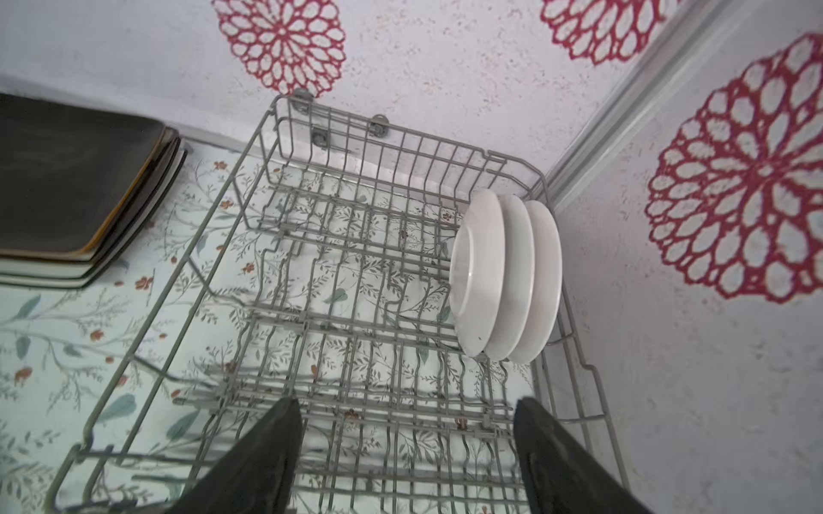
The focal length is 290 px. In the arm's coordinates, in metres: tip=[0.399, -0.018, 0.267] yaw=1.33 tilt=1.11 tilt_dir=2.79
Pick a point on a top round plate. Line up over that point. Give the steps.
Top round plate: pixel (518, 275)
Spot straight below the gripper: (352, 455)
Gap right in the picture ~ 0.128 m
Gap up in the picture ~ 0.124 m
Picture right, in the arm's axes = (cos(yaw), sin(yaw)) = (cos(1.33), sin(1.33)) = (0.238, 0.971)
Picture up, in the arm's axes = (-sin(yaw), cos(yaw)) = (-0.971, 0.238)
Move = gap right * picture right + gap up * picture up = 0.128 * (0.238, 0.971) + 0.124 * (-0.971, 0.238) = (-0.090, 0.154) m
Goal = tip + move = (0.399, -0.018) + (-0.090, 0.154) = (0.309, 0.136) m
Length of the move = sqrt((-0.090)**2 + 0.154**2) = 0.178 m
Lined up before the move (within 0.02 m)? 0.178 >= 0.02, so no
